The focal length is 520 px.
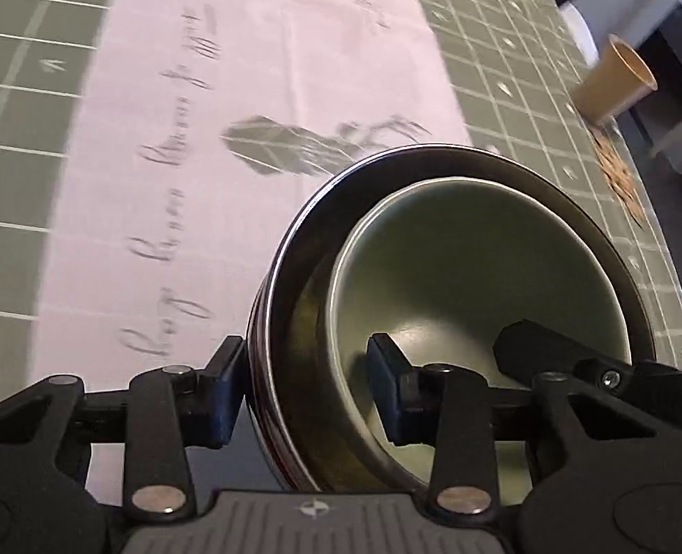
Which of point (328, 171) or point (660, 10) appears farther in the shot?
point (660, 10)

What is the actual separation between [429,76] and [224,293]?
0.28 meters

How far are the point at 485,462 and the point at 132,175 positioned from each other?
24.8 cm

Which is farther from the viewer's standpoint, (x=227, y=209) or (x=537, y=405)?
(x=227, y=209)

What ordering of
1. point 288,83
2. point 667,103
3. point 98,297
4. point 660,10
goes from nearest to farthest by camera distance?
point 98,297 → point 288,83 → point 660,10 → point 667,103

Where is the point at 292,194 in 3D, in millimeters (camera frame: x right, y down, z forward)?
(-28, -49, 304)

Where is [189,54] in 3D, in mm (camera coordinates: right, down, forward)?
(-102, -150, 319)

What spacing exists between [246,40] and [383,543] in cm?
36.4

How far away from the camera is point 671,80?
2.97m

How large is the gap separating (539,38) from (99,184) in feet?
1.84

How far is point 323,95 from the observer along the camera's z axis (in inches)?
13.90

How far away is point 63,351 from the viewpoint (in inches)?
8.28

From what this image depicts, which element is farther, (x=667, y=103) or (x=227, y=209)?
(x=667, y=103)

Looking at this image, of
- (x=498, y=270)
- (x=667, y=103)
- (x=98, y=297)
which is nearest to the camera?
(x=498, y=270)

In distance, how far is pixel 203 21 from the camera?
0.34 metres

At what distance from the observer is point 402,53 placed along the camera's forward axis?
0.42 m

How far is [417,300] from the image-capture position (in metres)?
0.19

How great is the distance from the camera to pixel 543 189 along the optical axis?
186 millimetres

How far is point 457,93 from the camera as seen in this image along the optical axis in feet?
1.41

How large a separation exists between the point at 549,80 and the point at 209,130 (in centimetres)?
41.3

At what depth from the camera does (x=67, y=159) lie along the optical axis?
0.25m

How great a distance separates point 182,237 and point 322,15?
25.2 centimetres

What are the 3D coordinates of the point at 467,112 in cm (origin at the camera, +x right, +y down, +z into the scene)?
(11.0, -13.9, 42.3)
